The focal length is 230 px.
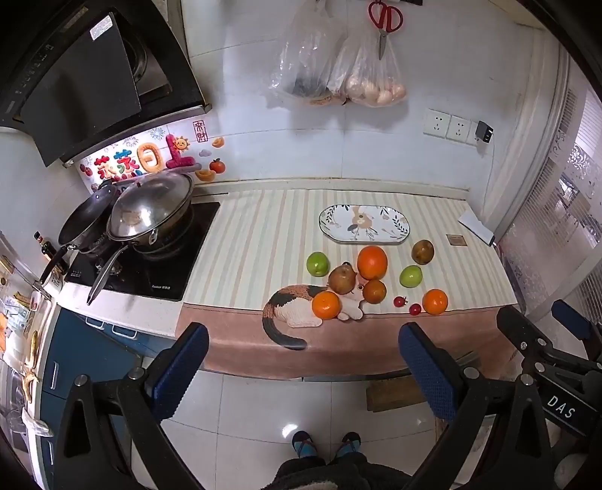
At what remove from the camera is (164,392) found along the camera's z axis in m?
0.066

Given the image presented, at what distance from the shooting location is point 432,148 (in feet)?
2.098

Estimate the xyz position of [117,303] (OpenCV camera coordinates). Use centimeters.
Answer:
(-56.9, 14.5, 52.9)

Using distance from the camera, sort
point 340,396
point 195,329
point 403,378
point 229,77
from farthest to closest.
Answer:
1. point 340,396
2. point 403,378
3. point 229,77
4. point 195,329

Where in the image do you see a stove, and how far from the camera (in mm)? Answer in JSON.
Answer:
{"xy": [150, 271], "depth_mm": 595}

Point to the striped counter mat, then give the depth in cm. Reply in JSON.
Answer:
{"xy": [256, 241], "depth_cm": 66.2}

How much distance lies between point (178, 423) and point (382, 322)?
4.115ft

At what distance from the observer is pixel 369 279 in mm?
539

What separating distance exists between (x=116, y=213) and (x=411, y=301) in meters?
0.844

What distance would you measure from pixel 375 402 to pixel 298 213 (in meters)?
0.867

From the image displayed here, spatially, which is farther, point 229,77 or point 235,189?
point 235,189

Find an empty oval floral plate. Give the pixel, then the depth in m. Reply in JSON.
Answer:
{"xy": [364, 222], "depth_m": 0.682}

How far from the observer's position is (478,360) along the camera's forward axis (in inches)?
20.06

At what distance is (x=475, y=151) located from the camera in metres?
0.606

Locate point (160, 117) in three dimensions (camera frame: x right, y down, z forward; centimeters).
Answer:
(-42.1, -41.1, 49.4)

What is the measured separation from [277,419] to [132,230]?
1.066m

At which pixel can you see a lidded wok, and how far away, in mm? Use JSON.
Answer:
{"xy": [150, 210], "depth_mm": 509}

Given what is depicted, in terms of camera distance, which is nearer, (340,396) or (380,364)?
(380,364)

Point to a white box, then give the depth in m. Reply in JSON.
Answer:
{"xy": [477, 227], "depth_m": 0.658}

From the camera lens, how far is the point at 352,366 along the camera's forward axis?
0.507 meters

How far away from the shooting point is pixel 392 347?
0.453m

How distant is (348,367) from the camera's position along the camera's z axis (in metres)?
0.511
